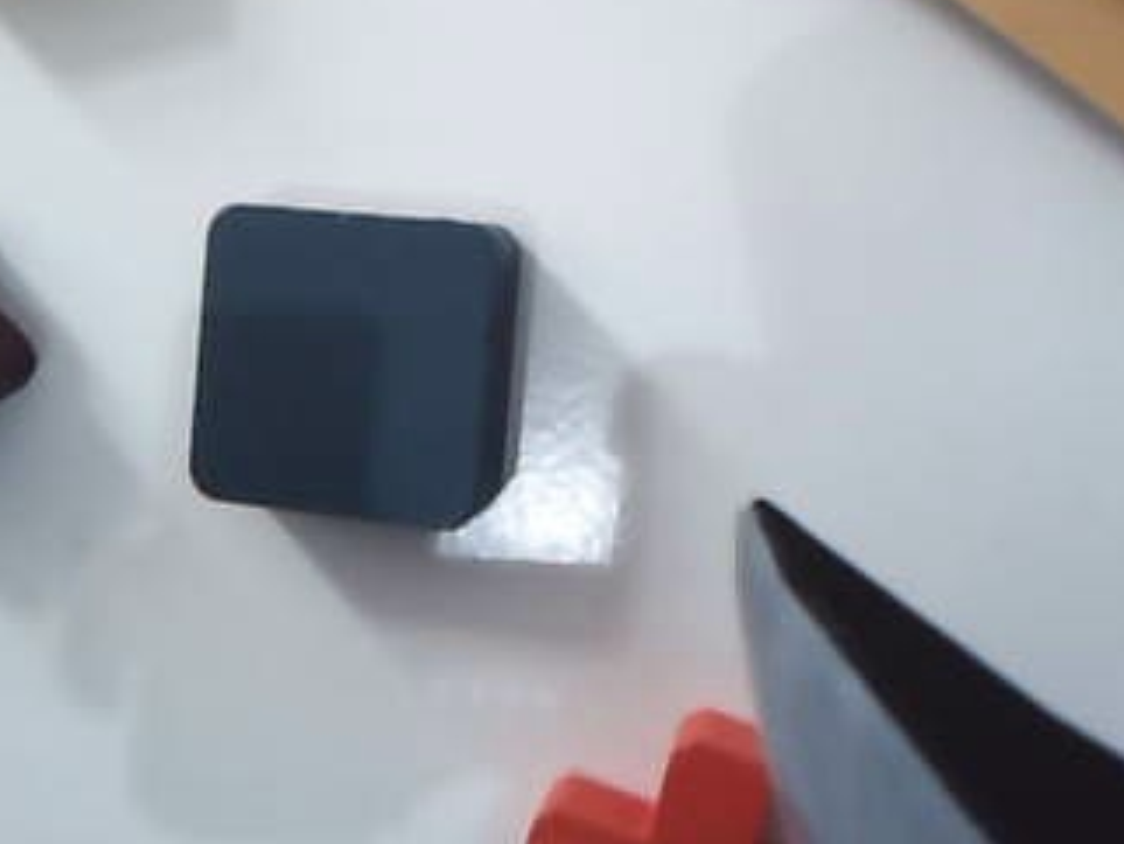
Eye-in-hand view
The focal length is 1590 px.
**Question:** Quick check: width of the dark navy square block?
**Answer:** 3.2 cm

**Question:** Depth to the dark navy square block, please.
**Answer:** 16.1 cm

